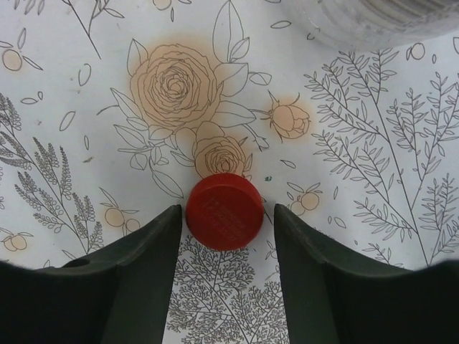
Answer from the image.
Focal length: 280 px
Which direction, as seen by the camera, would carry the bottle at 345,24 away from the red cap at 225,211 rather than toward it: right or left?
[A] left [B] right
B
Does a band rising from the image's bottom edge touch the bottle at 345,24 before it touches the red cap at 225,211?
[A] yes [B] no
B
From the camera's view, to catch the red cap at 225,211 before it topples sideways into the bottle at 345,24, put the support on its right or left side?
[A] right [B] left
A
